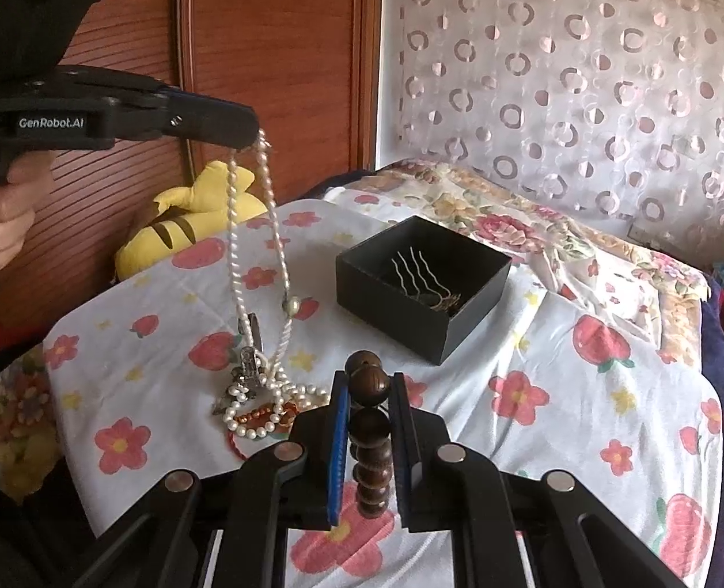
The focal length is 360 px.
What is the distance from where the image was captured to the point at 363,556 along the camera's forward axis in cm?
17.6

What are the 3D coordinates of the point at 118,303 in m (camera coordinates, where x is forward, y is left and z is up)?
(0.361, 0.299, -0.011)

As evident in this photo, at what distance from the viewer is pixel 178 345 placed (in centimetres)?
31.4

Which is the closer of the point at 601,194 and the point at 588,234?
the point at 588,234

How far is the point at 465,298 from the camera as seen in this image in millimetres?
360

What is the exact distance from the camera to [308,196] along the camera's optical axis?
1211mm

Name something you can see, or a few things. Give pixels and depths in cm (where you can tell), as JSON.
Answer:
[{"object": "floral bed sheet", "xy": [544, 398], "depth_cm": 27.0}, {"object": "dark wooden bead bracelet", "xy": [368, 427]}, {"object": "necklace", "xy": [233, 231]}, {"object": "open black box", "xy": [423, 285], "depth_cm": 37.0}, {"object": "yellow plush toy", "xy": [187, 219], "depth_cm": 71.8}]

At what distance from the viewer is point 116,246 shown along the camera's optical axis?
776 mm

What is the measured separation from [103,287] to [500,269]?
0.956 meters

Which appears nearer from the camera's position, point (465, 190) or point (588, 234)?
point (588, 234)

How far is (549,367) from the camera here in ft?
0.977

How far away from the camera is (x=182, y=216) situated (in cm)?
72.2

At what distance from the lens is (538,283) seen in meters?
0.855

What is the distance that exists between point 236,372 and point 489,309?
0.257 m

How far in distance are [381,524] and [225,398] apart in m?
0.158

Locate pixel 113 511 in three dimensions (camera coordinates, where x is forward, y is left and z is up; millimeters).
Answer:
(175, 184, -158)

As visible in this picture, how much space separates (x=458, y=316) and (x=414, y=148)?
220.5 cm

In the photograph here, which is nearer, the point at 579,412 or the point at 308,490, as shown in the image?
the point at 308,490
